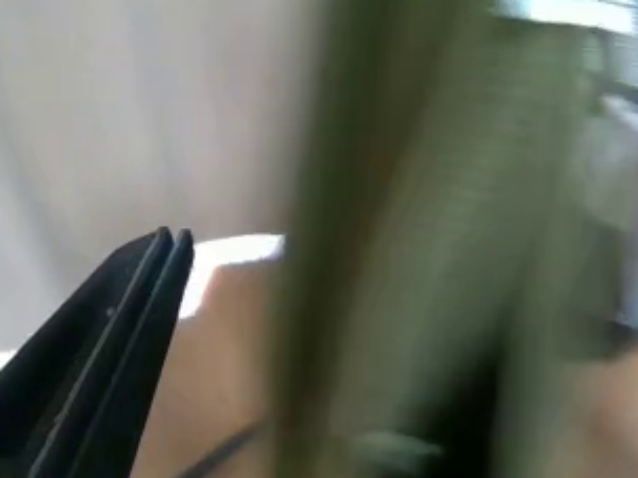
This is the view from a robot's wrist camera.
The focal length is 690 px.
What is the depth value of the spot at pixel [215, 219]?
114.1cm
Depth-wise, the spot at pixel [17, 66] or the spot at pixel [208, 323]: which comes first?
the spot at pixel [17, 66]
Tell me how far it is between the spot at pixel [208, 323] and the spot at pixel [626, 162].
68.0cm
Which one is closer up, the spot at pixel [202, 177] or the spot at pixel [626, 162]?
the spot at pixel [626, 162]
